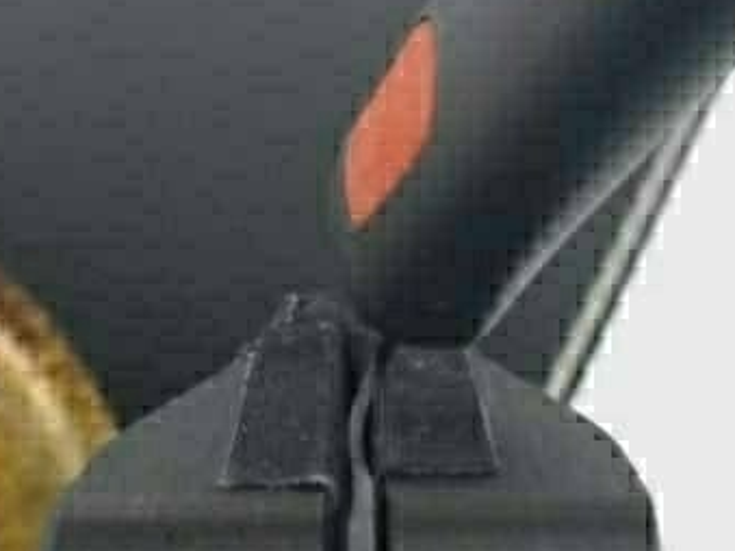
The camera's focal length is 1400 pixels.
**How far from the camera would you say the point at x=261, y=50 is? Use metres. Return JSON.**
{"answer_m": 0.347}

**Now find how far the point at x=16, y=68 is from the point at x=85, y=116. Use metres. Return JSON.**
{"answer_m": 0.027}

**i need the depth for the point at x=252, y=66
Use metres. Return JSON.**
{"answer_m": 0.344}

**How far is the point at x=48, y=152 from where the picture was taken? Use metres. Return JSON.**
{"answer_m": 0.337}

**The point at x=16, y=68 is how far from the camera? Use metres. Return JSON.**
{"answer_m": 0.350}

**Camera distance of the point at x=85, y=116? Use metres. Return JSON.**
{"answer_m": 0.338}

**How far does the point at x=50, y=120 lie from the point of view of this shot? Use metres. Return JSON.**
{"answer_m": 0.339}

